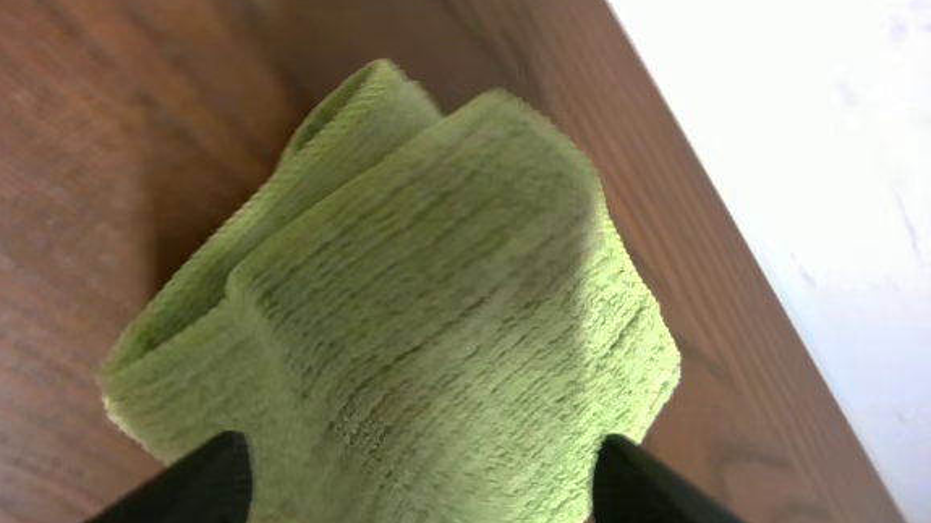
end effector approach offset of the green cloth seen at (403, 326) (mm)	38
L/R offset from the fingertips to the green cloth (mm; count right as positive)	-2
up-down alignment to the green cloth, tool frame (mm; positive means down)	-5
